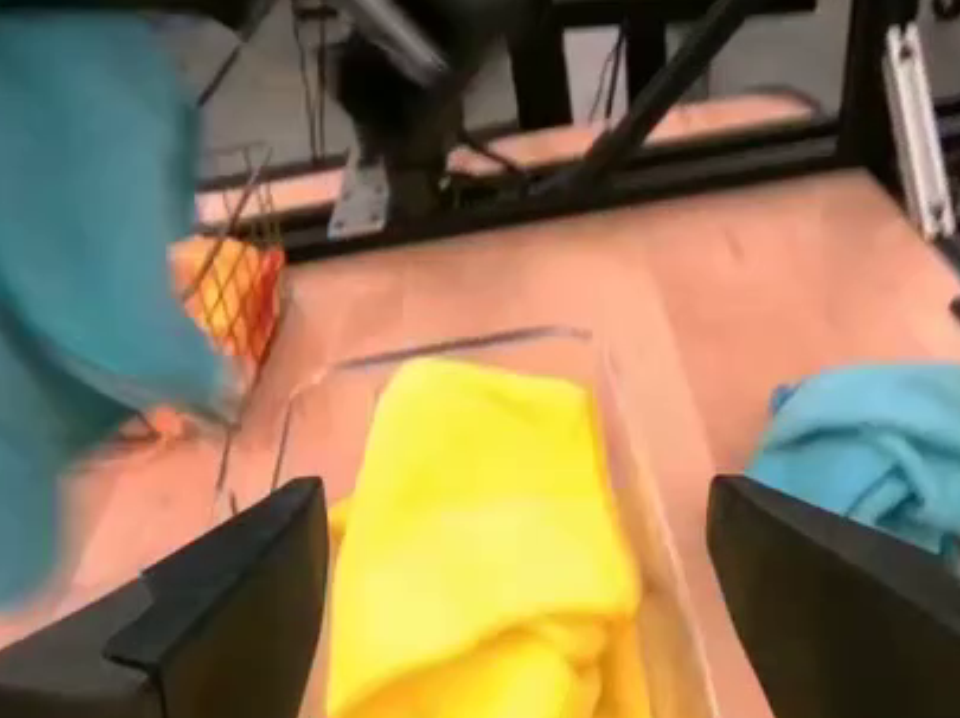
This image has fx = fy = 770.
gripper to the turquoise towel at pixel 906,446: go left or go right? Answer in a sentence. Aligning the TCP with the turquoise towel at pixel 906,446 requires a shift to the right.
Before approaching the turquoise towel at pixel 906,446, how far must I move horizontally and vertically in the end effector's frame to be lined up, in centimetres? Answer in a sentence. To center the turquoise towel at pixel 906,446 on the tool axis, the gripper moves 19.8 centimetres right and 8.7 centimetres down.
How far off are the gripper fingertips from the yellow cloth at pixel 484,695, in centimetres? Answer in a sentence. The distance from the fingertips to the yellow cloth at pixel 484,695 is 18.7 centimetres.
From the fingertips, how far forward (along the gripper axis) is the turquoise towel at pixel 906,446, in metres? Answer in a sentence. The gripper's remaining advance to be level with the turquoise towel at pixel 906,446 is 0.222 metres.
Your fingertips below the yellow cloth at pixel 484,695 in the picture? No.
